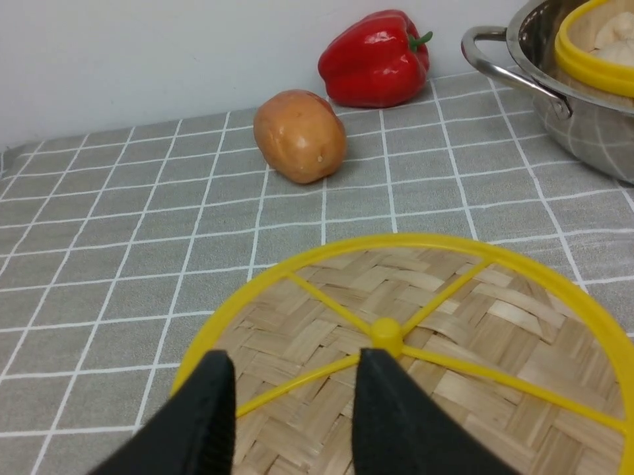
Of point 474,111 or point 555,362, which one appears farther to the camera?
point 474,111

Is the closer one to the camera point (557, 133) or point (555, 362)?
point (555, 362)

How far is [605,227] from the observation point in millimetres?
356

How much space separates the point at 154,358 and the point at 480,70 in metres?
0.27

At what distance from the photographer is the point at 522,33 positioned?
0.42 metres

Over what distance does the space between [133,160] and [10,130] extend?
6.34 inches

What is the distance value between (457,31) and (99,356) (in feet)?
1.27

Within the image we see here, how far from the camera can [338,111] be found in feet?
1.68

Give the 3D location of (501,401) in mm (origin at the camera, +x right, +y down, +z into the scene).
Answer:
(79, 71, 262)

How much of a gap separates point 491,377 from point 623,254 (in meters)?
0.12

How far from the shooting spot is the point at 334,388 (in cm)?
27.8

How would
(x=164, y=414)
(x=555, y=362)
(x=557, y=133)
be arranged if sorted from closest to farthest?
1. (x=164, y=414)
2. (x=555, y=362)
3. (x=557, y=133)

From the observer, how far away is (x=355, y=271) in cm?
34.2

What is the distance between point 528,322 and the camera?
0.29 meters

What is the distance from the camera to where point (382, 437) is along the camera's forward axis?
9.4cm

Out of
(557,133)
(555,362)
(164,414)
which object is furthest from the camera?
(557,133)

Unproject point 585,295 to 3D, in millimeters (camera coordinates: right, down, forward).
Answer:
(133, 29, 306)

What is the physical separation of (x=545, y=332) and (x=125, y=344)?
0.729 ft

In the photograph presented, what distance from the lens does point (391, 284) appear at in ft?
1.08

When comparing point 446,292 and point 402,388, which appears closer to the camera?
point 402,388

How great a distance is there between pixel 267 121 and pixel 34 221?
19.7 cm

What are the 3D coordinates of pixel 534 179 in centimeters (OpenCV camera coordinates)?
(14.1, -3.8, 39.9)

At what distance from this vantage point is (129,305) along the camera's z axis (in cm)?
35.9
